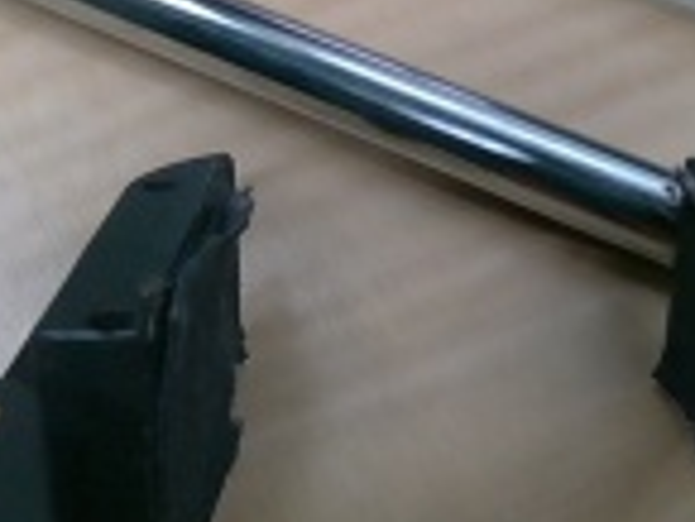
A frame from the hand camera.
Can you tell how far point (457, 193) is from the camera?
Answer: 11.8 cm
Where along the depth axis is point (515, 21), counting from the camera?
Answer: 12.7 cm
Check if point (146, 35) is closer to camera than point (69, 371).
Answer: no
